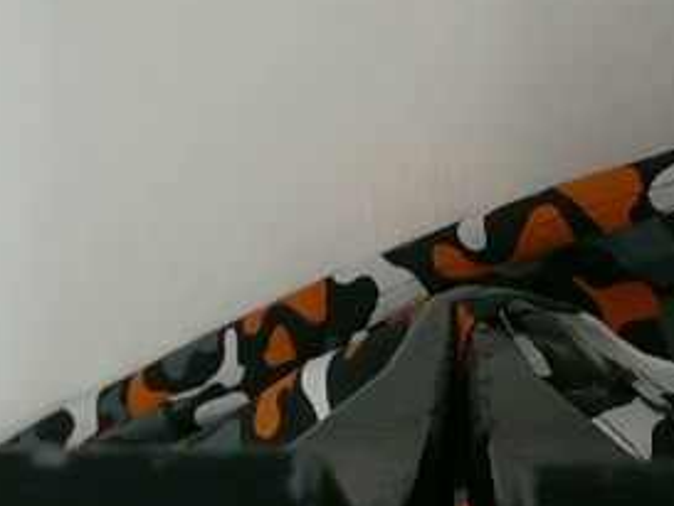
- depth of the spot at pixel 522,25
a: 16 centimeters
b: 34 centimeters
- b
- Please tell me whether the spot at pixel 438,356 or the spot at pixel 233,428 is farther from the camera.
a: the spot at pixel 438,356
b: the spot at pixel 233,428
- b
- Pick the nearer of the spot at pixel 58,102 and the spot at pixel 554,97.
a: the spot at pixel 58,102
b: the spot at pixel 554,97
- b
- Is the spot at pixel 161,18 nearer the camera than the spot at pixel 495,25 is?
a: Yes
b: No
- b
